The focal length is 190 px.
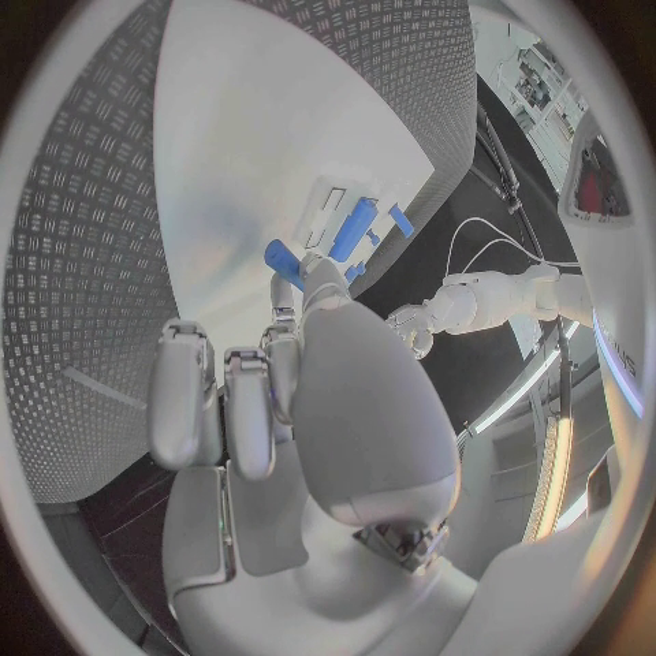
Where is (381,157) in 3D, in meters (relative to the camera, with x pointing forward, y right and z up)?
(0.147, 0.059, 0.134)

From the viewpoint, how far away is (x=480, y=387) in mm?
861

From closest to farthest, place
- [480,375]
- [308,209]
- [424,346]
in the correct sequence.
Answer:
[308,209]
[424,346]
[480,375]

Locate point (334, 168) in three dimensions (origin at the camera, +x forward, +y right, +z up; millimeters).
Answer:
(124, 10, 100)

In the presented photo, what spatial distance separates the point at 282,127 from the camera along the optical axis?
0.08 metres

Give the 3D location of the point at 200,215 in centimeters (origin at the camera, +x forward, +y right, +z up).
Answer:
(8.2, -6.8, 5.0)

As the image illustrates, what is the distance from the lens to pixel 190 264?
0.326 ft

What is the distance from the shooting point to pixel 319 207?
0.14 metres

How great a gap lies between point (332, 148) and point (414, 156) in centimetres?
15.1

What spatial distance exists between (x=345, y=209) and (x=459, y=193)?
684 millimetres

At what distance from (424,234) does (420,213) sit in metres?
0.28

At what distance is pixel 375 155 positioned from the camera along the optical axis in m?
0.14

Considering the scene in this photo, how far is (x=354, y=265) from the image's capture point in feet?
1.11

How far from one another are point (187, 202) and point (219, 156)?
0.98 inches

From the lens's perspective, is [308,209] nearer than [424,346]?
Yes

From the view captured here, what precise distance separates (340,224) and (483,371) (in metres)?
1.20

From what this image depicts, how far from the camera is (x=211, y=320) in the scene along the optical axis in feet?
0.52

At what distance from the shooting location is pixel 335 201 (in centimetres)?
14.0

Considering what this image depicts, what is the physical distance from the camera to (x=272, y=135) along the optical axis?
0.08m

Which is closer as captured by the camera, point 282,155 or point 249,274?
point 282,155

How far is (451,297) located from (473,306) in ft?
0.19

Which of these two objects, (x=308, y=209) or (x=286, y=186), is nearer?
(x=286, y=186)

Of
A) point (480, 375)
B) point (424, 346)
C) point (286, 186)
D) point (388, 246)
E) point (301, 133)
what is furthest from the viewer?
point (480, 375)
